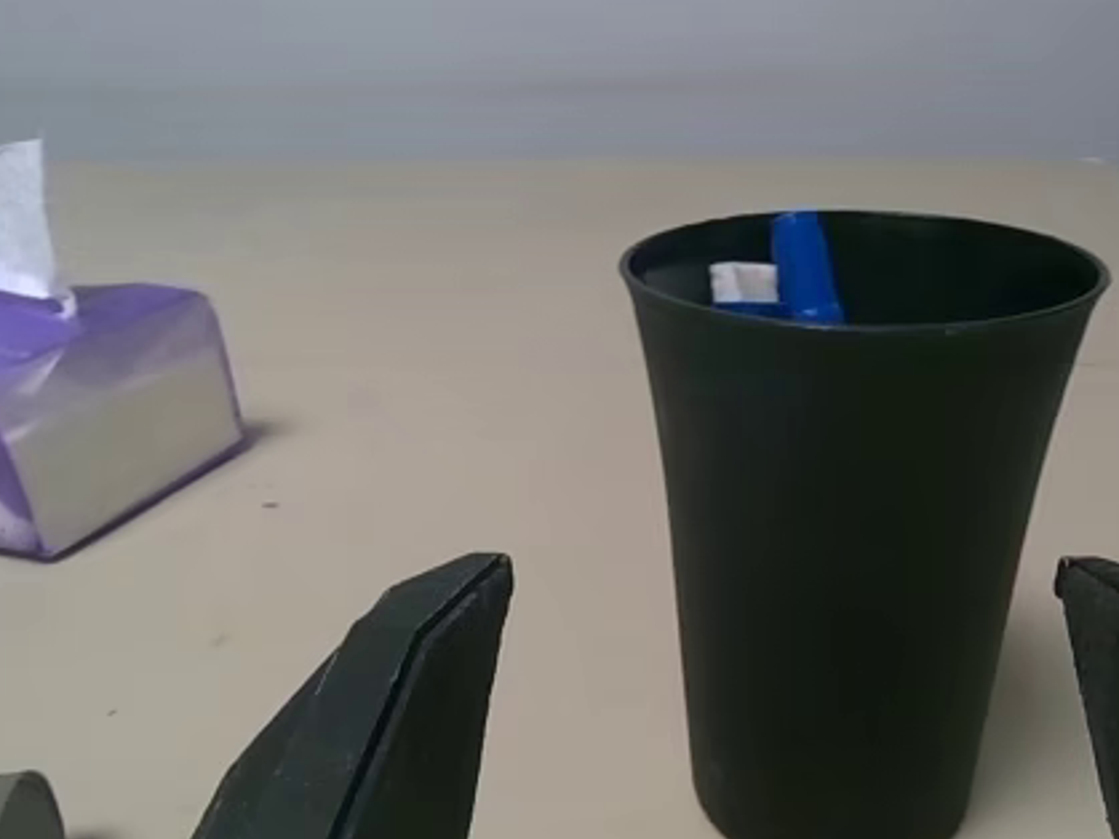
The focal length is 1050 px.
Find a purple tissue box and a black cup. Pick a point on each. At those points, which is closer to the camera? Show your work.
Purple tissue box: at (9, 423), depth ≈ 31.0 cm
Black cup: at (853, 463), depth ≈ 16.5 cm
Depths: 16.5 < 31.0
Closer to the camera: black cup
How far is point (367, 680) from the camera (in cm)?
9.6
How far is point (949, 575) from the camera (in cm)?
17.9
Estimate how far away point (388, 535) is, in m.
0.340
